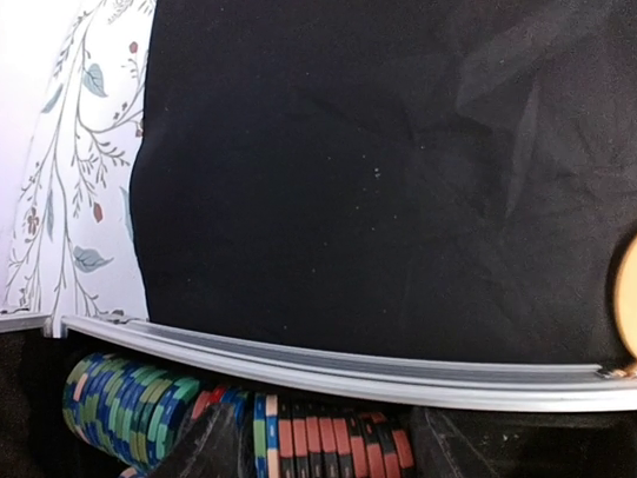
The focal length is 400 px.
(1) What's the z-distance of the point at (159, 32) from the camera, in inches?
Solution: 6.5in.
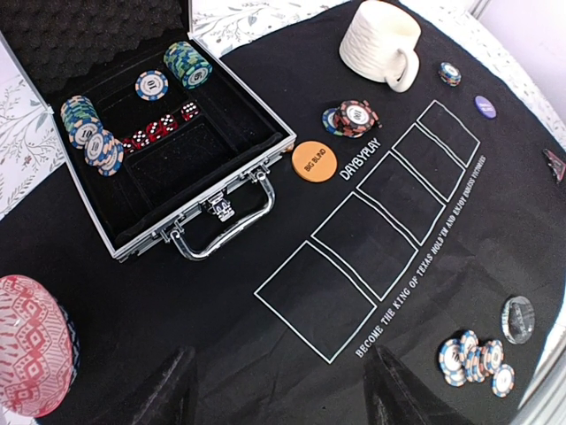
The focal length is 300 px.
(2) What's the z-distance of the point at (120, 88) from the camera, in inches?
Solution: 11.9in.
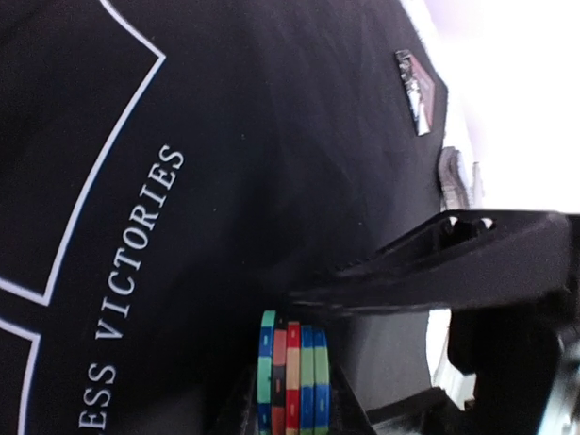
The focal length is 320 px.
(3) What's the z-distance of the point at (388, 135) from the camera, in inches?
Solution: 7.5in.
